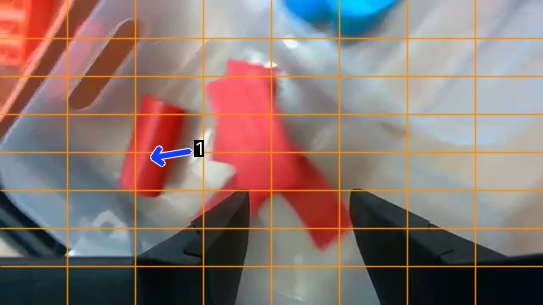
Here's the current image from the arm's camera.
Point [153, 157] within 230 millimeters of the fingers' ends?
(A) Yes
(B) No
A
